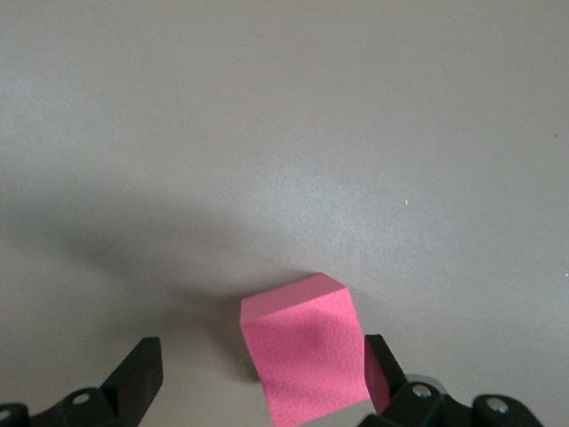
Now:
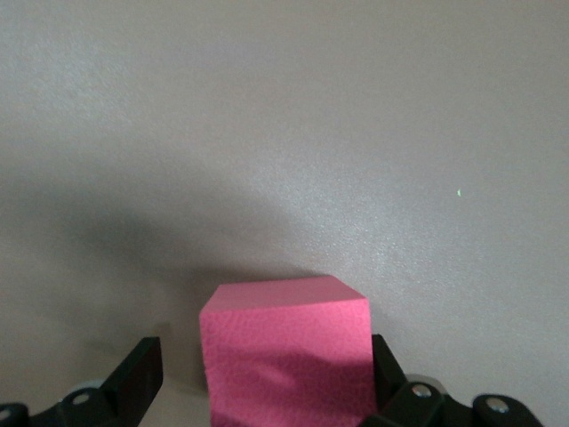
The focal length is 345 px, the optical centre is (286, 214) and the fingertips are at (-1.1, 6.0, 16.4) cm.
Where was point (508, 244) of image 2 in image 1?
[448, 235]
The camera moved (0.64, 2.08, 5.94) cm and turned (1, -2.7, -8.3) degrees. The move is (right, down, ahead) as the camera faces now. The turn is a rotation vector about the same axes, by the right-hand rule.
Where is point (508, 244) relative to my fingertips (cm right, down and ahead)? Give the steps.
Match in image 1: (448, 235)
Lens distortion: small
Without the rotation = (448, 235) rotated by (-1, 2.7, 8.3) degrees = (463, 267)
Disparity in x = 463 - 508 = -45 px
Pixels from centre = 463 - 286 = 177 px
Depth = (focal length × move right - pixels from centre × move ahead) / disparity = (345 × 0.64 - 177 × 5.94) / (-45) = (220.8 - 1051.38) / (-45) = -830.58 / (-45) = 18.5 cm
Right of the camera = (x - centre x) × depth / focal length = (508 - 286) × 18.5 / 345 = 11.9 cm
Down from the camera = (y - centre y) × depth / focal length = (244 - 214) × 18.5 / 345 = 1.6 cm
Offset = (right, down, depth) - fingertips = (11.9, 1.6, 18.5) - (-1.1, 6.0, 16.4) = (13.0, -4.4, 2.1) cm
If I closed now, would that point be between the fingertips? no
